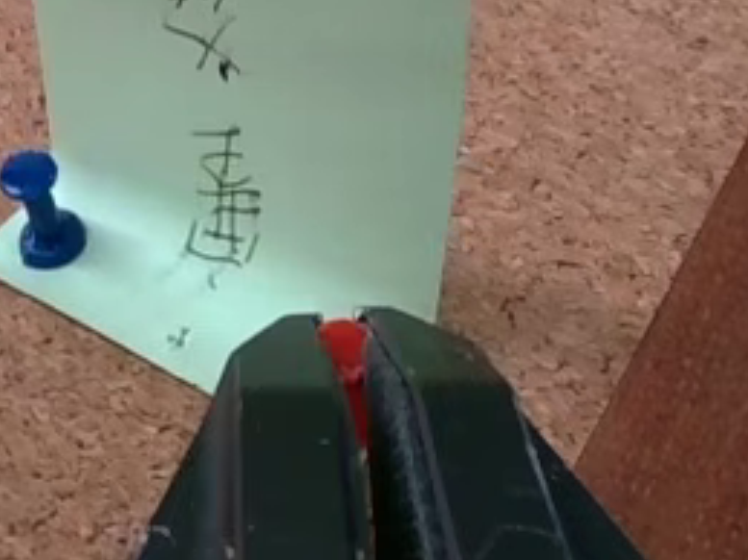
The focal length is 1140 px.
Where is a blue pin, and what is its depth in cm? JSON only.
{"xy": [38, 212], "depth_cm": 12.1}
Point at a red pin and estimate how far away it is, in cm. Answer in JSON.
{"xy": [339, 342], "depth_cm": 9.5}
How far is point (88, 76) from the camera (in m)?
0.119
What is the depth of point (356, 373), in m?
0.092
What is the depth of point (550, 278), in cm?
12.3
